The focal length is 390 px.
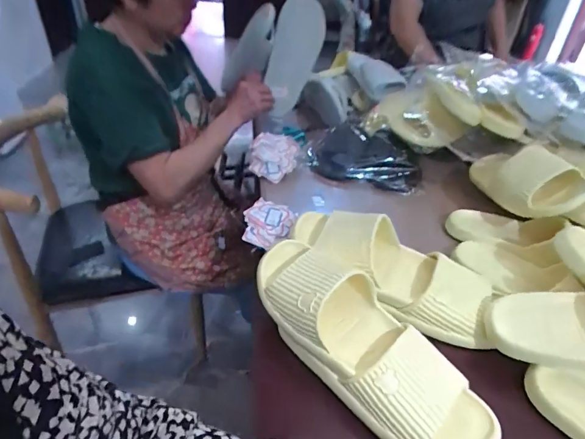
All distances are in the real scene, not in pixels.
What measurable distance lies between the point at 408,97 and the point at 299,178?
0.32 meters

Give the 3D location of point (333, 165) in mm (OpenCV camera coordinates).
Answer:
(88, -117, 848)

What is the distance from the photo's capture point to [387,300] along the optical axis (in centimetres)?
50.8

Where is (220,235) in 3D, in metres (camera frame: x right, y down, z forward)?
(-0.179, 0.040, 0.970)

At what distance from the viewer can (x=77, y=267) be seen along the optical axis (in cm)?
107.2

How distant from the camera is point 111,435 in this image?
277 mm

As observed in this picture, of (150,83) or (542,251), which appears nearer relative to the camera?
(542,251)

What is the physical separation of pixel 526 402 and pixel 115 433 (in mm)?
432

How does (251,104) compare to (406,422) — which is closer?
(406,422)

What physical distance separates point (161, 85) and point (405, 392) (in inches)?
28.55

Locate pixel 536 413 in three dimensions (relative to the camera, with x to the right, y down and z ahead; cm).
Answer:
(27.4, 21.7, 44.0)

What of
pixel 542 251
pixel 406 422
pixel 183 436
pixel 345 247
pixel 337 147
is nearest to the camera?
pixel 183 436

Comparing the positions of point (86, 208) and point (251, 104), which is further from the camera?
point (86, 208)

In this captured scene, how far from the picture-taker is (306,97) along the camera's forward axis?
1.07 meters

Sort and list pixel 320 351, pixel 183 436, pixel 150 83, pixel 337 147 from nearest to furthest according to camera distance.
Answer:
pixel 183 436 → pixel 320 351 → pixel 150 83 → pixel 337 147

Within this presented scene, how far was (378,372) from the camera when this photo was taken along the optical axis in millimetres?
393

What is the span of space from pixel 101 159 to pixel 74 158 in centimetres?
171.6

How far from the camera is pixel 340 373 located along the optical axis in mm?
409

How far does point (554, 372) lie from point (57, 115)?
2.41 metres

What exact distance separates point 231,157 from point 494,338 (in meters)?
1.41

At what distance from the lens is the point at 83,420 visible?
0.26 meters

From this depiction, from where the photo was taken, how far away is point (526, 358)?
1.423 ft

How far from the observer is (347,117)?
3.706 feet
